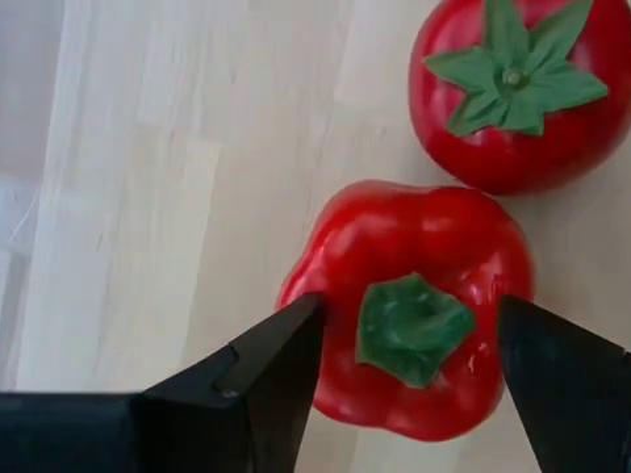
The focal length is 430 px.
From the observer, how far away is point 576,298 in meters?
0.160

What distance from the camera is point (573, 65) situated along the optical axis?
9.6 cm

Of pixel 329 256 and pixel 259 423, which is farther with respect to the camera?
pixel 329 256

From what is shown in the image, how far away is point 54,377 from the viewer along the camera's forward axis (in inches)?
8.89

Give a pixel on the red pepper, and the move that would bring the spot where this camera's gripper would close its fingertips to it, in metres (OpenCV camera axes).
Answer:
[409, 305], offset (0.001, -0.004, -0.010)

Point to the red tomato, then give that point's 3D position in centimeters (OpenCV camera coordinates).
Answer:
[527, 86], at (5.2, -3.7, 10.0)

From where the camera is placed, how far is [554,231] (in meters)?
0.160

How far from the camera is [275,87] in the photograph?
18.2cm

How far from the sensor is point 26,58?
21.0cm

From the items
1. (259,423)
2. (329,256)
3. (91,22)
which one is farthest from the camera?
(91,22)

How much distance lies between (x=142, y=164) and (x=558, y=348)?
0.185 meters

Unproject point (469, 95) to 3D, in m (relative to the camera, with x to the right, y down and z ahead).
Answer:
(0.040, -0.036, 0.106)

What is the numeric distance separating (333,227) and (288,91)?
9.8 centimetres

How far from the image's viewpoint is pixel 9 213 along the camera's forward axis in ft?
0.726

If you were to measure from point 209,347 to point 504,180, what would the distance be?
0.150 metres

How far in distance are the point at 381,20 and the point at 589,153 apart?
10.2 cm

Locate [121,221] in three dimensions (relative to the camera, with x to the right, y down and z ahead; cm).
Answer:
(-8.9, -0.7, 20.7)

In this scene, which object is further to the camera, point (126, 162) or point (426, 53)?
point (126, 162)

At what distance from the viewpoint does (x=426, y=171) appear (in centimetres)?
17.0
